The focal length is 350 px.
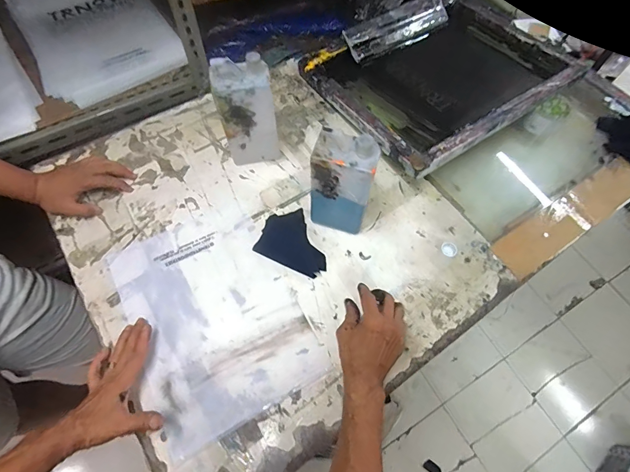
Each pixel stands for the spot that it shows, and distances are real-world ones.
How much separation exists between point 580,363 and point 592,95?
3.196ft

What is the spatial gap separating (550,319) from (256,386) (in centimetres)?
125.9

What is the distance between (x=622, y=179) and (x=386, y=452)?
3.395 feet

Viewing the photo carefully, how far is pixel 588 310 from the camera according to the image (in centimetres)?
131.0

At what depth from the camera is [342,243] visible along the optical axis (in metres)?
0.637

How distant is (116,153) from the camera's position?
0.717 metres

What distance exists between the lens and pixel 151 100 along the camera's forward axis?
0.747 meters

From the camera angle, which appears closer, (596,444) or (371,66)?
(371,66)

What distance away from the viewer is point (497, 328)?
52.37 inches

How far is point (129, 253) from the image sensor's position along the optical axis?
0.625 metres

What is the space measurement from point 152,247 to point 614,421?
1.574 m

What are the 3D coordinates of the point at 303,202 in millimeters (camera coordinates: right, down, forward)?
(-22, -64, 676)

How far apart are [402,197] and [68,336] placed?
2.397 feet

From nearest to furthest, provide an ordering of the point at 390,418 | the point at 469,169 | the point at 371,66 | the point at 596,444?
1. the point at 469,169
2. the point at 371,66
3. the point at 390,418
4. the point at 596,444

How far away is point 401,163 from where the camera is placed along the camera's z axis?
637mm

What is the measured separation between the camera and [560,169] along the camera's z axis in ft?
2.350

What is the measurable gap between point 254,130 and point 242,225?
0.172 metres

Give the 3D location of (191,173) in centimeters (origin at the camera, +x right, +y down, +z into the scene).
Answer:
(-24.4, -12.5, 70.3)

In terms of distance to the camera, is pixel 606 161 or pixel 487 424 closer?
pixel 606 161

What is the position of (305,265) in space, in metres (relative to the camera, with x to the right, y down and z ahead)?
(-0.015, 0.051, 0.617)

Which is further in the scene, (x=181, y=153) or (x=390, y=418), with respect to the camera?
(x=390, y=418)

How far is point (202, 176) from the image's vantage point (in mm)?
697

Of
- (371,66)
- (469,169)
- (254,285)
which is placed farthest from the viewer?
(371,66)
